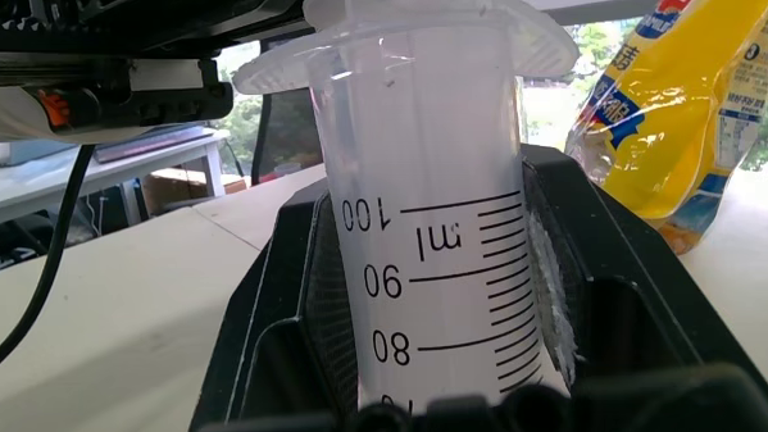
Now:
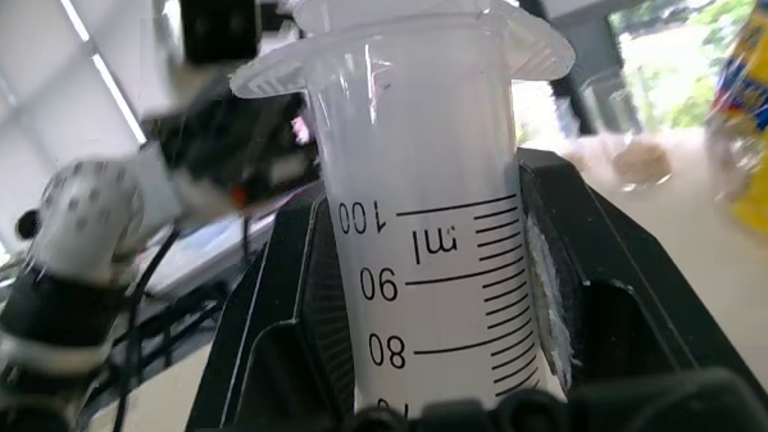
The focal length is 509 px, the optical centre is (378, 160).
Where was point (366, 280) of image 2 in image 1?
moved
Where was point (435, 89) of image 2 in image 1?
moved
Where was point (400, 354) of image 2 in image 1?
moved
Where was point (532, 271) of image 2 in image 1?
on the gripper
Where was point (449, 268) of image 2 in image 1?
moved
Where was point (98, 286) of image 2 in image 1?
out of view
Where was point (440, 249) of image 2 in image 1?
moved
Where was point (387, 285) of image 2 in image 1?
moved
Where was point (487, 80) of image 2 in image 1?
moved
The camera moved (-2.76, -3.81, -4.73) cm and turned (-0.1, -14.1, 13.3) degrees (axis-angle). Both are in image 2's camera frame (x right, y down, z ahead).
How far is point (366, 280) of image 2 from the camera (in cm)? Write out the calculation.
Same point in image 1: it moved, so can't triangulate
Estimated depth ≈ 8.1 cm
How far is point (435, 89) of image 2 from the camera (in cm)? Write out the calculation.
Same point in image 1: it moved, so can't triangulate
Estimated depth ≈ 7.8 cm
